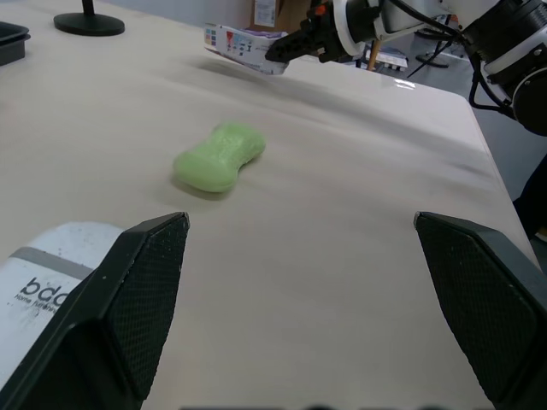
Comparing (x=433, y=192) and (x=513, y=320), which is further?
(x=433, y=192)

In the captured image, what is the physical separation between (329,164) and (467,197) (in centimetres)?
14.1

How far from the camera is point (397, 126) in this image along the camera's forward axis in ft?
1.43

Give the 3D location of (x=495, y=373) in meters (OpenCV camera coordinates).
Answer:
(0.044, 0.035, 0.066)

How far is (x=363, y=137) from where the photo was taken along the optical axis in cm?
39.1

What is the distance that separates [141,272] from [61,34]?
597 millimetres

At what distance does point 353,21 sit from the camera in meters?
0.37

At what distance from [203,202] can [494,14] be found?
12.30 inches

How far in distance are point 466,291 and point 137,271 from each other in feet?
0.24

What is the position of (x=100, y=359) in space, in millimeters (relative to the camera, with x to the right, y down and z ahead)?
(-31, 28, 58)

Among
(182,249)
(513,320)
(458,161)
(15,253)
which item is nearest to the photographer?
(513,320)

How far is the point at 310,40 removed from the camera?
0.41 m

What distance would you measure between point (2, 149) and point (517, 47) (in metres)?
0.45

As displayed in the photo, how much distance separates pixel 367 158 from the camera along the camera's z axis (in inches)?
13.87

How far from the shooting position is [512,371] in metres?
0.06

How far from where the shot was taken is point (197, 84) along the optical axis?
1.400 ft

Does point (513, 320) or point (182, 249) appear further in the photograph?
point (182, 249)

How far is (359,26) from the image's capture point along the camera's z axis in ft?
1.22

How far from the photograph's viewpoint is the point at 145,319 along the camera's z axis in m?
0.07

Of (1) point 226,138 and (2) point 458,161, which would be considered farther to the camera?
(2) point 458,161

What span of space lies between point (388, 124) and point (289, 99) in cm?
13.4

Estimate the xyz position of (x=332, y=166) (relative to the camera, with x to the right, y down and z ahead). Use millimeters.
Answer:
(55, -33, 324)

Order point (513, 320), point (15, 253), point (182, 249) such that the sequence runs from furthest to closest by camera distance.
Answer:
point (15, 253), point (182, 249), point (513, 320)
